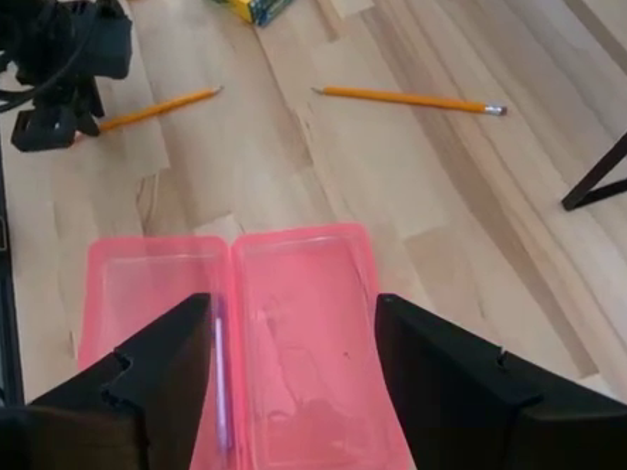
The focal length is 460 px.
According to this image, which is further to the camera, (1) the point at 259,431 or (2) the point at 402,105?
(2) the point at 402,105

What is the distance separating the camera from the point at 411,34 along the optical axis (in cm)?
50.8

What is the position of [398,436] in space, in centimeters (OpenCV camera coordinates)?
(6.5, 15.8, 36.9)

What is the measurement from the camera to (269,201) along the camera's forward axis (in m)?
0.448

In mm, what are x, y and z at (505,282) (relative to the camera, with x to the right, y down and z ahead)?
(159, 40, 406)

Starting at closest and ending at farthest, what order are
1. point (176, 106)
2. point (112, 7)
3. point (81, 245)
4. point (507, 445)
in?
point (507, 445) → point (112, 7) → point (81, 245) → point (176, 106)

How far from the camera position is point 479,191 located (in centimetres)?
43.5

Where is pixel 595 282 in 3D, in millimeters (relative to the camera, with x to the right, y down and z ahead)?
(225, 38, 400)

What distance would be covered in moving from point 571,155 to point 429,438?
0.427 m

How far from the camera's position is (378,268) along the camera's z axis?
0.418m

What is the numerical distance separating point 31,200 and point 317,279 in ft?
1.088

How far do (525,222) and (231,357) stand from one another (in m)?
0.282

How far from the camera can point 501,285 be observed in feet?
1.330

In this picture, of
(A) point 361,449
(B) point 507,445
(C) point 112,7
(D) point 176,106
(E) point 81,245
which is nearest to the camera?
(B) point 507,445

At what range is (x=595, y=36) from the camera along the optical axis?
486 mm

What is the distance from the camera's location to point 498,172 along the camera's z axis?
1.446ft

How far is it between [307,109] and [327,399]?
287mm

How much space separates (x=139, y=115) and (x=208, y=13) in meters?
0.161

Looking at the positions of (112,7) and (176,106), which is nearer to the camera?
(112,7)

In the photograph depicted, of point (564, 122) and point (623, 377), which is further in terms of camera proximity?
point (564, 122)

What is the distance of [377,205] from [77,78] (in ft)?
1.006

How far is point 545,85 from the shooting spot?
47.0 cm

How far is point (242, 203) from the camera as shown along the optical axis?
450 mm
